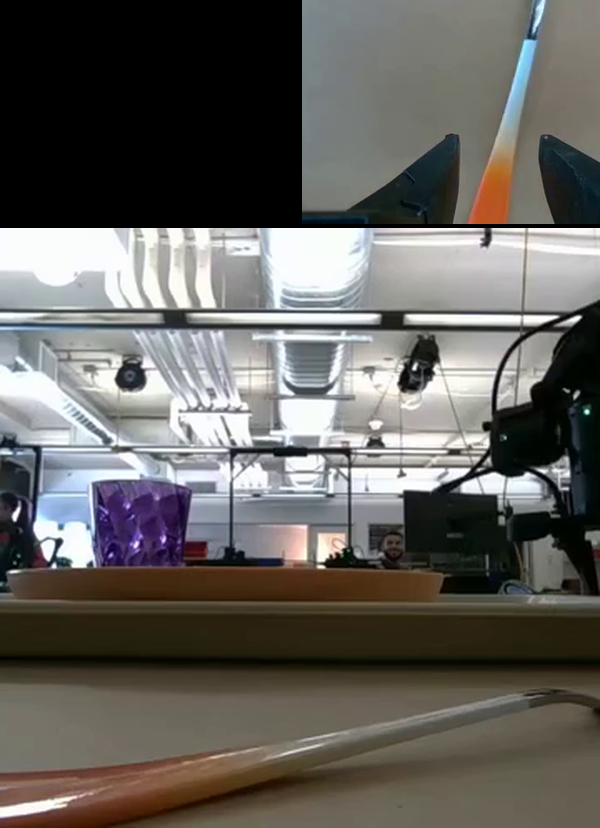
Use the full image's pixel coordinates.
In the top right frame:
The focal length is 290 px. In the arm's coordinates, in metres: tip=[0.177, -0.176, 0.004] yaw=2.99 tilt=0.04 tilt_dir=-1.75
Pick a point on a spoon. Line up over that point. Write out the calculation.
Spoon: at (519, 112)
Spot straight below the gripper: (502, 127)
Offset right in the image ~ 0.007 m
Offset up in the image ~ 0.006 m
Image right, in the arm's axes = (cos(yaw), sin(yaw)) = (cos(2.99), sin(2.99)) = (-0.989, 0.151)
Image up, in the arm's axes = (-sin(yaw), cos(yaw)) = (-0.151, -0.989)
Move = offset right * image right + offset up * image up = 0.007 * (-0.989, 0.151) + 0.006 * (-0.151, -0.989) = (-0.008, -0.005) m
New position = tip + move = (0.177, -0.176) + (-0.008, -0.005) = (0.169, -0.181) m
Distance to move = sqrt((-0.008)**2 + (-0.005)**2) = 0.009 m
Lined up already (within 0.02 m)? 0.009 < 0.02, so yes
